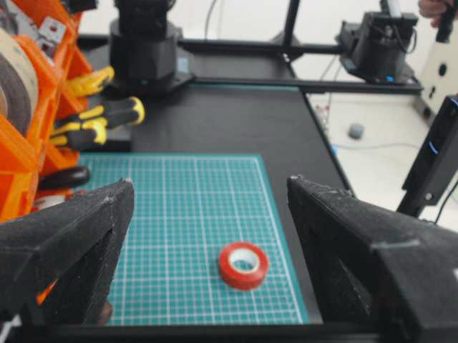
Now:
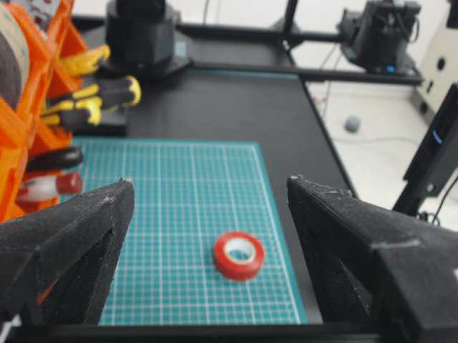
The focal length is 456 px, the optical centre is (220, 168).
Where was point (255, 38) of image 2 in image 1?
[256, 51]
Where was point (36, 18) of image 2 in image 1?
[43, 45]
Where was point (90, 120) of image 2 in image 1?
[96, 140]
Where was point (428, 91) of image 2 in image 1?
[430, 97]
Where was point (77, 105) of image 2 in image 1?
[84, 125]
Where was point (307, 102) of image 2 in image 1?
[308, 113]
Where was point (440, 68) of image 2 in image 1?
[441, 74]
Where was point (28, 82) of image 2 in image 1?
[37, 109]
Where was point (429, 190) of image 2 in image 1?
[427, 198]
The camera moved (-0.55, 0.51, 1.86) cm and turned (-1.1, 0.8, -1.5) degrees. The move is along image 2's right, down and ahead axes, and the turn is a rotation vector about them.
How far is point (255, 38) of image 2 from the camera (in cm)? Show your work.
Match in image 1: (256, 51)
Lens distortion: small
Without the rotation = (256, 51) rotated by (1.1, -0.8, 1.5) degrees = (253, 43)
Shift in y = 43 - 38 = 5 px, too small to triangulate
Estimated depth ~ 101.6 cm
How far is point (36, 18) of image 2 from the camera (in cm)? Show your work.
Match in image 1: (43, 45)
Lens distortion: small
Without the rotation = (43, 45) rotated by (1.1, -0.8, 1.5) degrees = (38, 30)
Shift in y = 30 - 18 = 12 px
Pixels from centre = 30 - 168 = -138 px
Depth = (focal length * move down - pixels from centre * move ahead) / shift = (456 * 0.51 - (-138) * 1.86) / 12 = (232.56 - (-256.68)) / 12 = 489.24 / 12 = 40.8 cm
